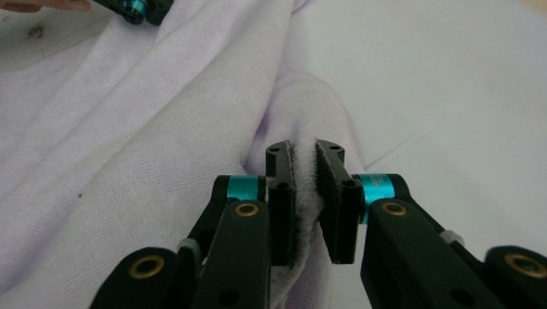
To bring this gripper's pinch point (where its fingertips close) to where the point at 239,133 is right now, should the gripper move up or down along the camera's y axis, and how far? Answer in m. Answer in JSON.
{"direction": "up", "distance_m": 0.021}

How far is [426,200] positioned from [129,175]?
0.161 meters

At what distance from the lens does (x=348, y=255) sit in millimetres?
84

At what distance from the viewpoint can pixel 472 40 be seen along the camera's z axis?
194 mm

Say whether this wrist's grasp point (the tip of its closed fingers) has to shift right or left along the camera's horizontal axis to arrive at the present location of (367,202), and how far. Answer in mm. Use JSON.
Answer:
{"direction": "right", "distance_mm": 18}

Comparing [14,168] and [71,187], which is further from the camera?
[14,168]

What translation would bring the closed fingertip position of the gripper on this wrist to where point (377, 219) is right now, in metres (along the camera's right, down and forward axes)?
(0.017, 0.007, -0.044)

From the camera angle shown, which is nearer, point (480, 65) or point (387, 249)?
point (387, 249)

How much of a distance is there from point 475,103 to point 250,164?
5.71 inches

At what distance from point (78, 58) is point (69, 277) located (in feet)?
0.682

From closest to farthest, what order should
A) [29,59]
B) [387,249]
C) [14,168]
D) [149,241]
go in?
[387,249]
[149,241]
[14,168]
[29,59]

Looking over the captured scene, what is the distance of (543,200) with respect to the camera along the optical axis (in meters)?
0.146

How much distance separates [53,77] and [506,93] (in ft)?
1.124

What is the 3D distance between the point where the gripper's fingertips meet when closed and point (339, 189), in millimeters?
34

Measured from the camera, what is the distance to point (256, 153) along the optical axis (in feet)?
0.547

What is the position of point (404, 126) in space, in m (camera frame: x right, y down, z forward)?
(0.082, -0.018, 0.173)

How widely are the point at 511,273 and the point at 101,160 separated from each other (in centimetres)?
20.2

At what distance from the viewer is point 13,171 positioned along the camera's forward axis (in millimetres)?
195

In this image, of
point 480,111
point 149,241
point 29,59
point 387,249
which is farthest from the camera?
point 29,59

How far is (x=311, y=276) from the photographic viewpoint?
4.16 inches

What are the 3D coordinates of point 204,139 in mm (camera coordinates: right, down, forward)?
(-39, -9, 159)

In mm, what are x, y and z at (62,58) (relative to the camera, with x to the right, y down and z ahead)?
(-188, -87, 249)

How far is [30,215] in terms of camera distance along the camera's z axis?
0.164 m

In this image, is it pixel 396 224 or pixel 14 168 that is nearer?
pixel 396 224

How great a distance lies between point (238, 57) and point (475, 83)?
0.155 metres

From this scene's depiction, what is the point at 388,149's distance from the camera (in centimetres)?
16.7

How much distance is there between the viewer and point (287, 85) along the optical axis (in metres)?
0.186
